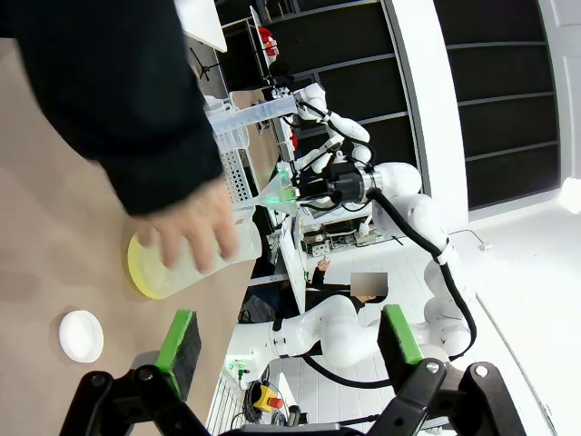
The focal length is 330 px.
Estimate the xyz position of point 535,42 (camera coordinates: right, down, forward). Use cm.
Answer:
(371.2, -273.9, 336.3)

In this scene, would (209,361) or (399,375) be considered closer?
(399,375)

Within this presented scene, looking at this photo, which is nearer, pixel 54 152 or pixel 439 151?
pixel 54 152

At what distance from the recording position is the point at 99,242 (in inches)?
13.39

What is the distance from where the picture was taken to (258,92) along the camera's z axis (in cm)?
239.7

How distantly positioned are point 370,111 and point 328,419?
3670mm

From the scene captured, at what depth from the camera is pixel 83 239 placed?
31.3cm

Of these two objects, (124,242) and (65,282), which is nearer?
(65,282)

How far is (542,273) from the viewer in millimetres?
3177

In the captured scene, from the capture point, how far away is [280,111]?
580 mm

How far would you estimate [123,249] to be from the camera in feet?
1.255

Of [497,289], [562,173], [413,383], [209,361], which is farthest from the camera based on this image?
[562,173]

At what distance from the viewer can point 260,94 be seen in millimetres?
2475

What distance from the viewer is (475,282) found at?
11.620 feet

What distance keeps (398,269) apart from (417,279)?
1.189ft

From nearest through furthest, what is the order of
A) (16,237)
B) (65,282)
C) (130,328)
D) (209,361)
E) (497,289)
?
(16,237) < (65,282) < (130,328) < (209,361) < (497,289)

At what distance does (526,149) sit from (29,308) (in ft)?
18.790

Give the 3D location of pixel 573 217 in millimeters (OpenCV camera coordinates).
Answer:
(4522, -104, 3803)

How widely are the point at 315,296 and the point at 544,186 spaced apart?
4.764 meters

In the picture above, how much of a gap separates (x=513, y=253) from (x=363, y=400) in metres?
2.828

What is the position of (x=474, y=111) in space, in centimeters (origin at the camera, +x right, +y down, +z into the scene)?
(260.4, -158.3, 391.6)

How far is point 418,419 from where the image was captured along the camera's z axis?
2.96 inches

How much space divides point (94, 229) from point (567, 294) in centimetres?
424.2
